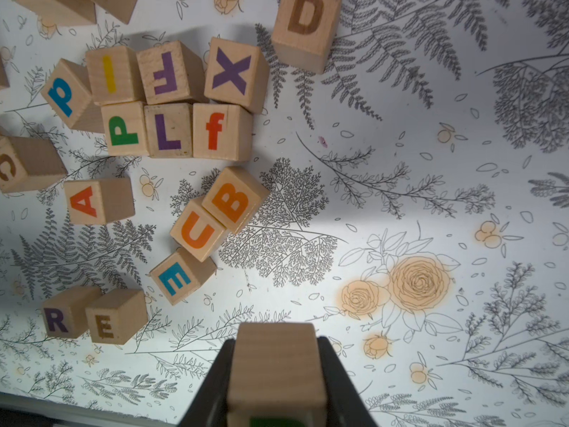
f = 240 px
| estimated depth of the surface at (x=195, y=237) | 156 millimetres |
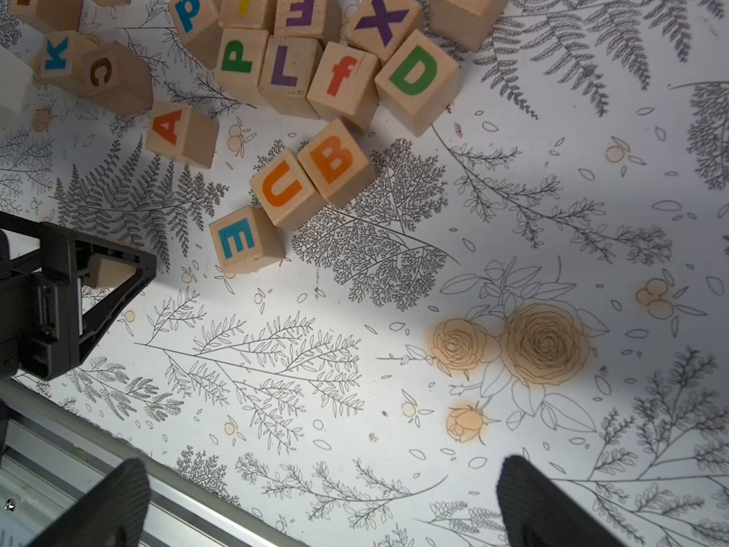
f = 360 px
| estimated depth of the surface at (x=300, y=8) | 192 millimetres |
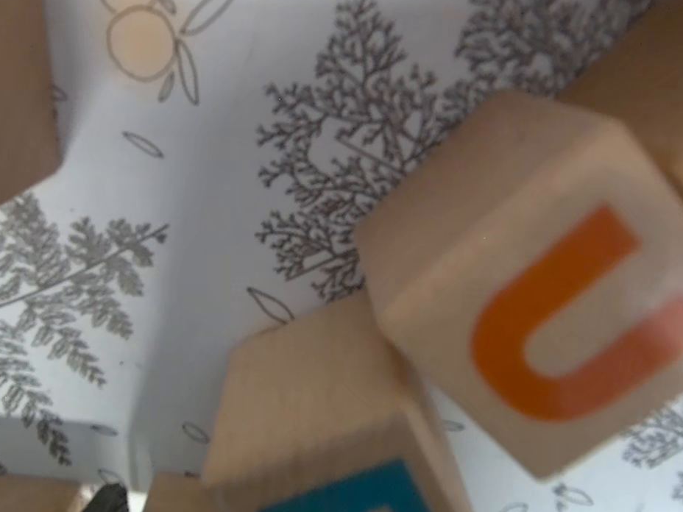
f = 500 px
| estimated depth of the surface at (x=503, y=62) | 74 millimetres |
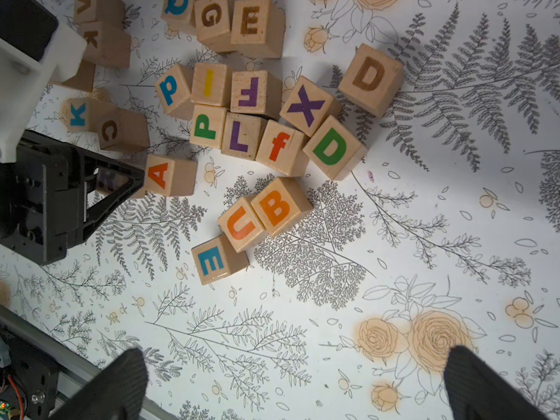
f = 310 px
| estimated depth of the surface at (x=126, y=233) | 317 millimetres |
